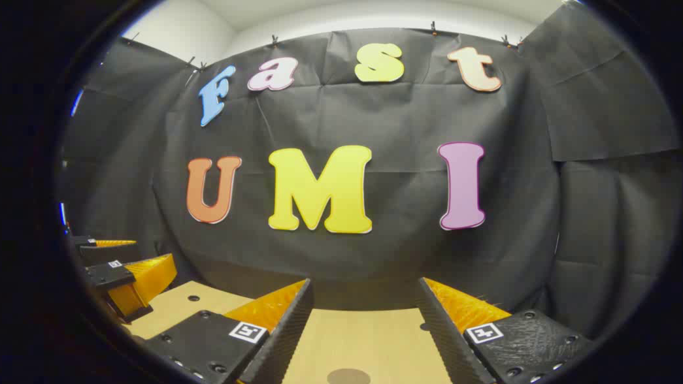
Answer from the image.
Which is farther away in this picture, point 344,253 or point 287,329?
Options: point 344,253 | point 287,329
point 344,253
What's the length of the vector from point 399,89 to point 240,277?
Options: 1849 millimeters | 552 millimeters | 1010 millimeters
1010 millimeters
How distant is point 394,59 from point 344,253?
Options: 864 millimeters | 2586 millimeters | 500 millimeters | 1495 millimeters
864 millimeters
